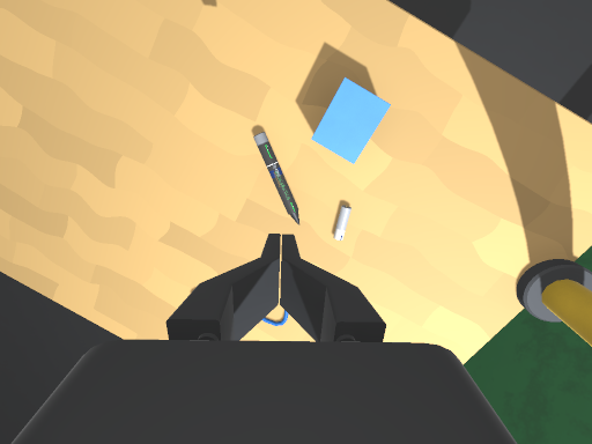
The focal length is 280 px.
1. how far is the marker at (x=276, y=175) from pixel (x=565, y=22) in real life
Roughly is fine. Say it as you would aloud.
Forty-one inches
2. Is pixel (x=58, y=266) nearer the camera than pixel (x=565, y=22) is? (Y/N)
Y
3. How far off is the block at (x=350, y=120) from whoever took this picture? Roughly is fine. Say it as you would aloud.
Twelve inches
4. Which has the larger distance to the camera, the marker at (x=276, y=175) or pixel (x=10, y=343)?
Pixel (x=10, y=343)
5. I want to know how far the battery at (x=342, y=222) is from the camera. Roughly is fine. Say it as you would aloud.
Sixteen inches
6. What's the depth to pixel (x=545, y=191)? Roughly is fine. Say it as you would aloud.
Fourteen inches
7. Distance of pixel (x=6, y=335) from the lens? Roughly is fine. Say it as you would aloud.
Sixty-three inches
